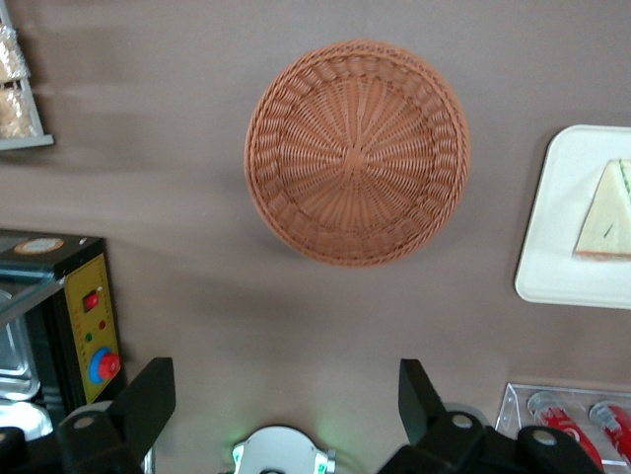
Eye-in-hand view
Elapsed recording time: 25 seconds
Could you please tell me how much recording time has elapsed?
25 seconds
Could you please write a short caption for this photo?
A robot gripper's view of a tabletop with a wicker basket and food items.
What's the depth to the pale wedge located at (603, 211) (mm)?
550mm
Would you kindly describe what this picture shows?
A round woven basket sits on a grey-brown surface, with a pale wedge of food on a white plate to the right, a black and yellow machine to the left, red cans in a clear container, and dark gripper fingers at the bottom.
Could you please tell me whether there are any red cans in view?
Yes, there are.
